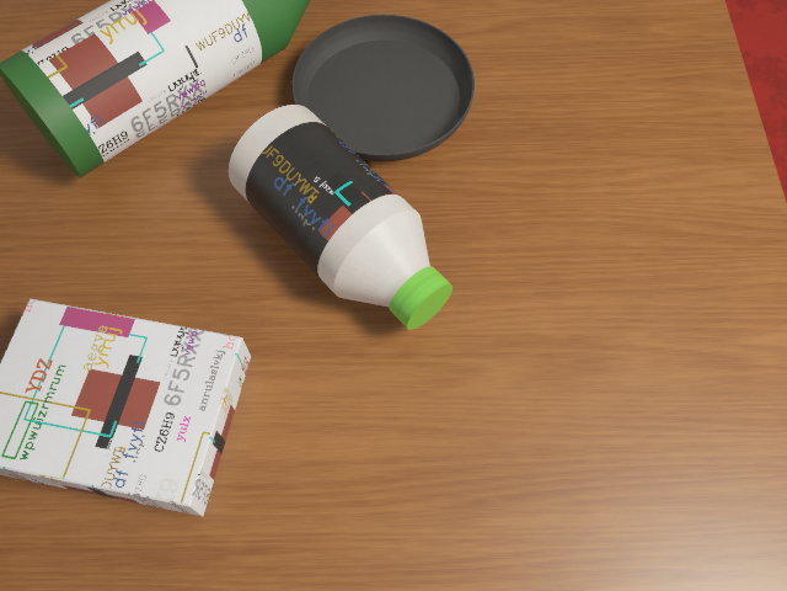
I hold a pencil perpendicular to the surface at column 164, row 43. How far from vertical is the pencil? Around 41 degrees
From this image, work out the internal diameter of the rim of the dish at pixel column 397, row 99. Around 0.106 meters
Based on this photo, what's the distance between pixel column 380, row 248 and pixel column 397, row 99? Around 0.141 meters
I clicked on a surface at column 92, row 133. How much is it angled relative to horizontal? Around 75 degrees
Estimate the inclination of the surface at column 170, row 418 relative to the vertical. Around 90 degrees
